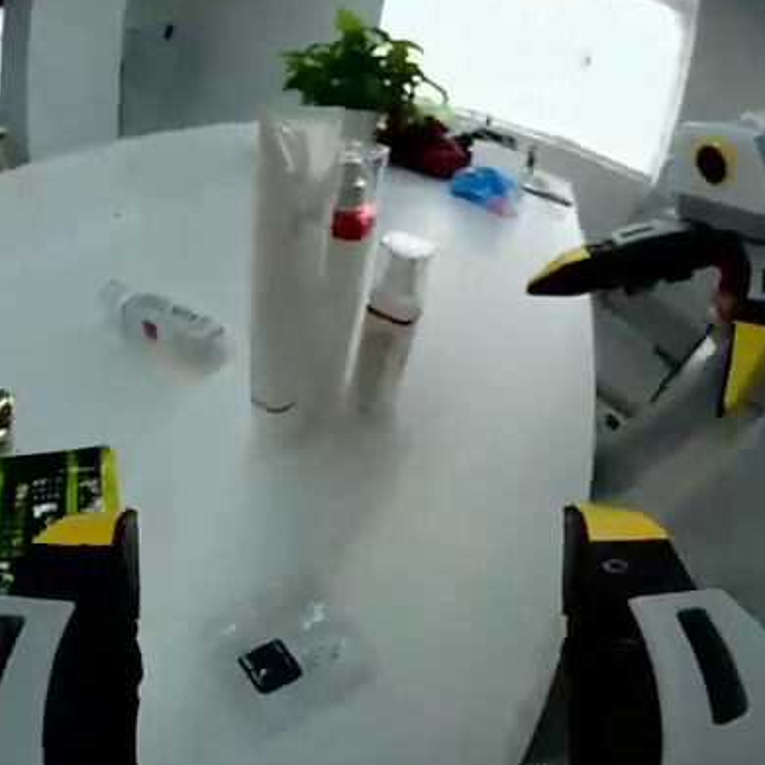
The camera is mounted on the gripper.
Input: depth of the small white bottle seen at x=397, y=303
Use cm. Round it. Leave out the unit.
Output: 23
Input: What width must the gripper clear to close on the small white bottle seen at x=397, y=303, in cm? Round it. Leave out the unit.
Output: 3
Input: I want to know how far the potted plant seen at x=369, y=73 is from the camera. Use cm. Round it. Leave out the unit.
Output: 81
